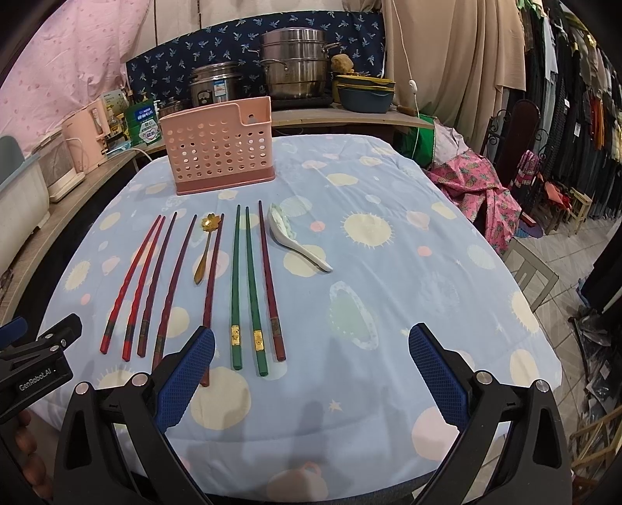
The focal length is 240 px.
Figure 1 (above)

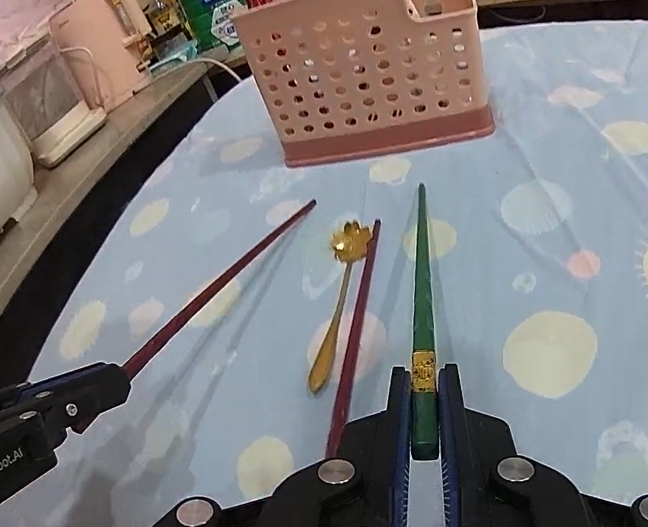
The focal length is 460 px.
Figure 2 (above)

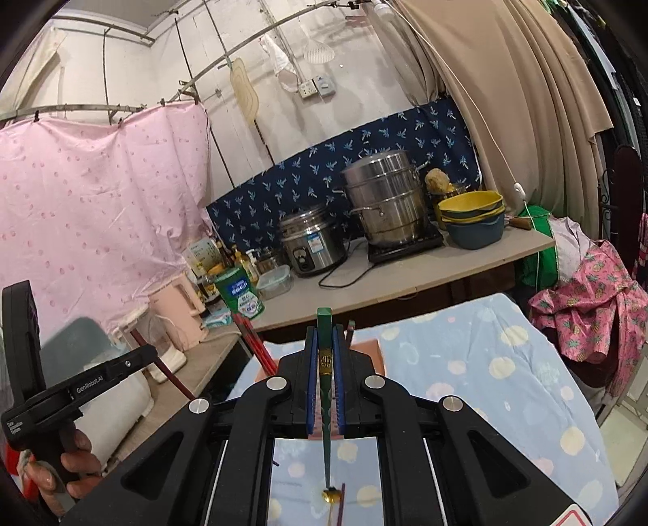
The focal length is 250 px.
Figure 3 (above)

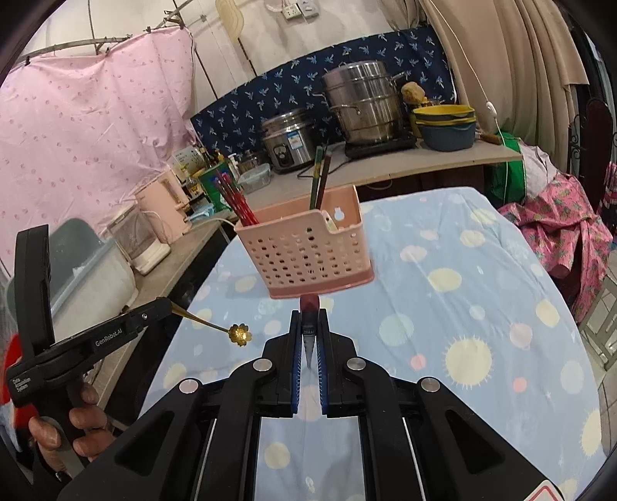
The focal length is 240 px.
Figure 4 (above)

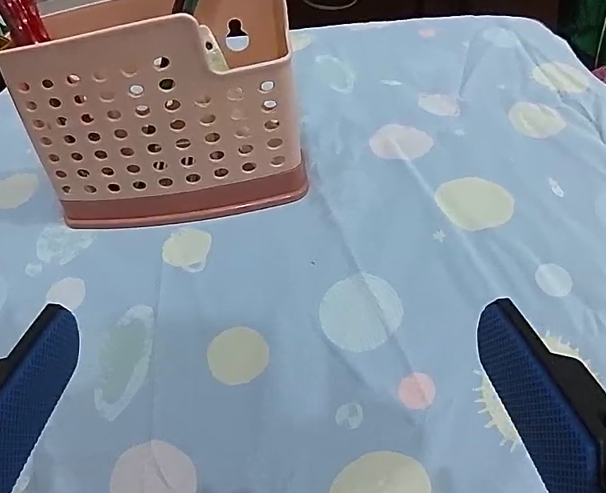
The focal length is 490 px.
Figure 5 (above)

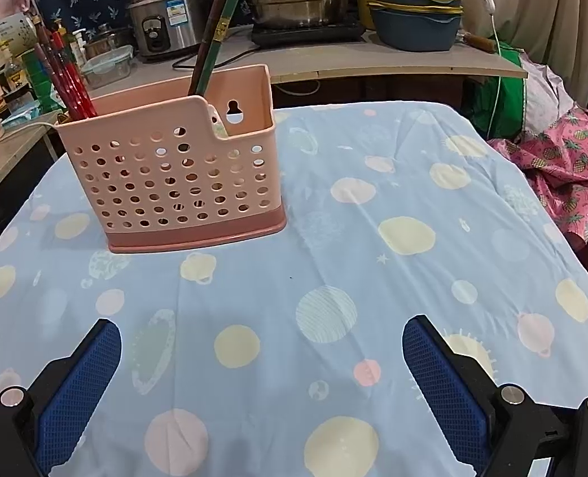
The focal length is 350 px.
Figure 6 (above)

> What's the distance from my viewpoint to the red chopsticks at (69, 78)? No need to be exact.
about 251 millimeters
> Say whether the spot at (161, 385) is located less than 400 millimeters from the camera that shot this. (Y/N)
Y
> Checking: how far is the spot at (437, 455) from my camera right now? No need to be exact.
about 176 millimeters
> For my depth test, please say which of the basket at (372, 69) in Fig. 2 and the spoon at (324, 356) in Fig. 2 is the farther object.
the basket
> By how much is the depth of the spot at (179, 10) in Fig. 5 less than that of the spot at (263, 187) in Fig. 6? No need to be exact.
64 millimeters
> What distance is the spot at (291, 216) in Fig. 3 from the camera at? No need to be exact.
about 1006 millimeters
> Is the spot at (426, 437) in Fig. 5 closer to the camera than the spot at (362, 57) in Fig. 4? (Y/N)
Y
